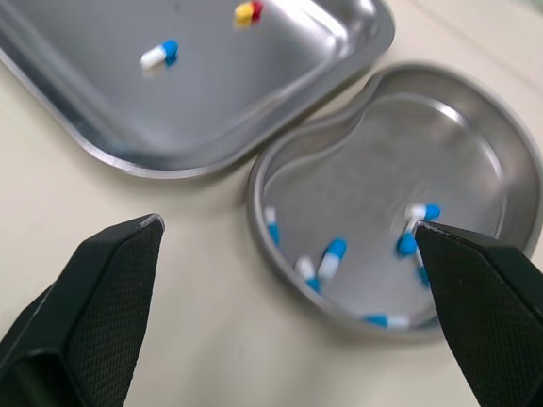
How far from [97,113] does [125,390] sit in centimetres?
13.6

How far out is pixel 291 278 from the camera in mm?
142

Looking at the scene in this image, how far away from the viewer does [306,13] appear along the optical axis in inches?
10.26

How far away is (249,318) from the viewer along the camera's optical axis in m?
0.15

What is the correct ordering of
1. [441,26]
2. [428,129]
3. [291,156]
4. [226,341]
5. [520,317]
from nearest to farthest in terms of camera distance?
[520,317]
[226,341]
[291,156]
[428,129]
[441,26]

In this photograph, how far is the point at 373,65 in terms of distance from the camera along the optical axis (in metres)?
0.24

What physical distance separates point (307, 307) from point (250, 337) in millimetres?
28

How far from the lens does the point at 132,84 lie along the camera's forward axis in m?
0.19

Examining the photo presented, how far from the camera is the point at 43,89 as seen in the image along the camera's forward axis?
15.5cm

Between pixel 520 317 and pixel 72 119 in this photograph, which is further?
pixel 72 119

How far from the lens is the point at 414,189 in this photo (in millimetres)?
204

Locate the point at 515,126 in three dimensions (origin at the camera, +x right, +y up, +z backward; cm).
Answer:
(14.5, 4.6, -21.9)

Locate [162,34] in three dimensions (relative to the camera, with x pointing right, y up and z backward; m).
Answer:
(-0.065, 0.101, -0.216)

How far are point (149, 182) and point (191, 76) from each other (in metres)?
0.08

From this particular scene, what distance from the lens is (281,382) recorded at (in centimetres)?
13.8

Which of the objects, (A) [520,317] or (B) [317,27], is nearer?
(A) [520,317]

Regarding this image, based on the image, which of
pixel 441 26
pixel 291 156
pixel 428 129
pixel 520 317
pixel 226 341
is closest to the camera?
pixel 520 317

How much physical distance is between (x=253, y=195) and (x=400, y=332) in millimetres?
77

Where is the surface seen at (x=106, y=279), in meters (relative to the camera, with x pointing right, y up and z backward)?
(-0.029, -0.013, -0.064)

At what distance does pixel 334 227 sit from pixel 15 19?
7.85 inches

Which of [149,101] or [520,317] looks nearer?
[520,317]

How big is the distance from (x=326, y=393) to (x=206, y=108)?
0.486 feet

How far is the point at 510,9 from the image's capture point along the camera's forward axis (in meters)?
0.34
